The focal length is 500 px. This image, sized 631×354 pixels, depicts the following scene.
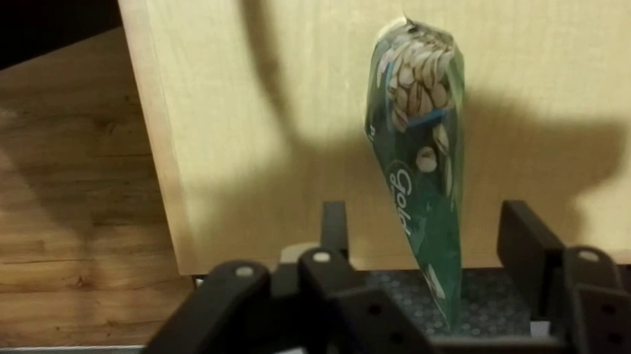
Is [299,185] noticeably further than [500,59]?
Yes

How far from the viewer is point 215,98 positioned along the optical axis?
39.3cm

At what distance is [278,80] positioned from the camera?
1.257ft

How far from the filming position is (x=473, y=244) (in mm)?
431

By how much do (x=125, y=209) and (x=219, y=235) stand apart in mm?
1006

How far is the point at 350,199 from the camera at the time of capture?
422 millimetres

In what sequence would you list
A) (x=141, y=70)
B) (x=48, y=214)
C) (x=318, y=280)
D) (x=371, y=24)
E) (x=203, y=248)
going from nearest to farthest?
(x=318, y=280), (x=371, y=24), (x=141, y=70), (x=203, y=248), (x=48, y=214)

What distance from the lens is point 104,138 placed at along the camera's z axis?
4.153 feet

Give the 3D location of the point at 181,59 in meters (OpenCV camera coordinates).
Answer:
(-0.100, -0.089, 0.382)

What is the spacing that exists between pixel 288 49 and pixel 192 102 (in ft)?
0.29

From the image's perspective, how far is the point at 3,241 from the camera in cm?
142.1

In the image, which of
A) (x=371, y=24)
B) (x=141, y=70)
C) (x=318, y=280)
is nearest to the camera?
(x=318, y=280)

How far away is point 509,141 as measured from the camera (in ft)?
1.28

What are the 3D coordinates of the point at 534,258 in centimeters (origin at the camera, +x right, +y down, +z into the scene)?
(6.3, 2.4, 14.1)

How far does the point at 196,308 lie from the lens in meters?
0.10

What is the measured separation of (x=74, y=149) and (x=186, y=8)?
1.05 m

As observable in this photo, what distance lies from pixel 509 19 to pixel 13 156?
51.61 inches

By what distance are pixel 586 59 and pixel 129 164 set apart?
45.51 inches

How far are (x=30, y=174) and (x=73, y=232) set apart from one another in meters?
0.19

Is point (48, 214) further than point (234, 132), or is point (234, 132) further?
point (48, 214)

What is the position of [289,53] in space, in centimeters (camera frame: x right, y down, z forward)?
(-1.9, -9.2, 37.4)

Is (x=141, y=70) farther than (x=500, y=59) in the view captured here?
Yes

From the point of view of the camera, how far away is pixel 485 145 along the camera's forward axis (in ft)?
1.29
